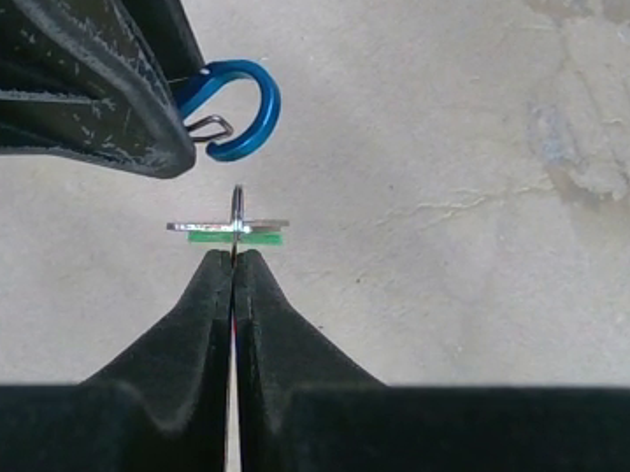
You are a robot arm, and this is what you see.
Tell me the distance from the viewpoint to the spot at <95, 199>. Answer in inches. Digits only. 9.1
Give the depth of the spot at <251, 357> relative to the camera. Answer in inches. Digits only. 3.6
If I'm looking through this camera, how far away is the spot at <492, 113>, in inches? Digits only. 9.7
